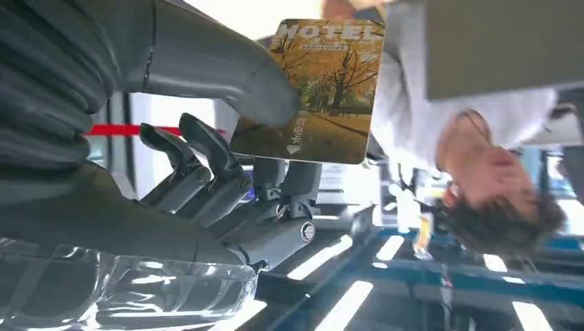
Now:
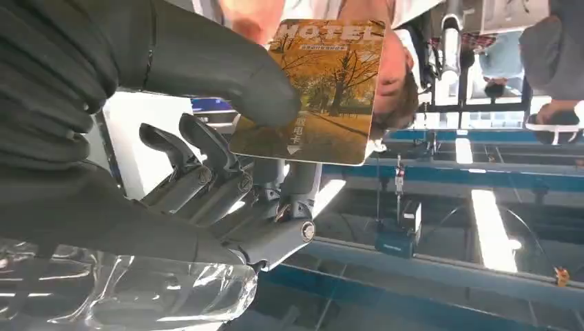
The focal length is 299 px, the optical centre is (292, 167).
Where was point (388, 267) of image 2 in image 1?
out of view
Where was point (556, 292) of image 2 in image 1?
out of view
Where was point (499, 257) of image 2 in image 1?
out of view
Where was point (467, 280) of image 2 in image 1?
out of view
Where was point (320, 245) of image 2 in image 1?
out of view
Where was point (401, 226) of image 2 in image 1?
out of view
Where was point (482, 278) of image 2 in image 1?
out of view
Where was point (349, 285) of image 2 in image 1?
out of view
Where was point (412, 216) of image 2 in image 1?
out of view
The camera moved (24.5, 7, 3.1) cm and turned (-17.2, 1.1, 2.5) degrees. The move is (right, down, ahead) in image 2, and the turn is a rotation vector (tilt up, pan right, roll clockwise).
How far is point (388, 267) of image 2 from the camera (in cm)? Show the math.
In image 1: out of view, so can't triangulate
Depth by eye: about 226.1 cm
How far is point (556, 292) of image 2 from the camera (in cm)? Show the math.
In image 1: out of view, so can't triangulate
Depth by eye: about 176.2 cm
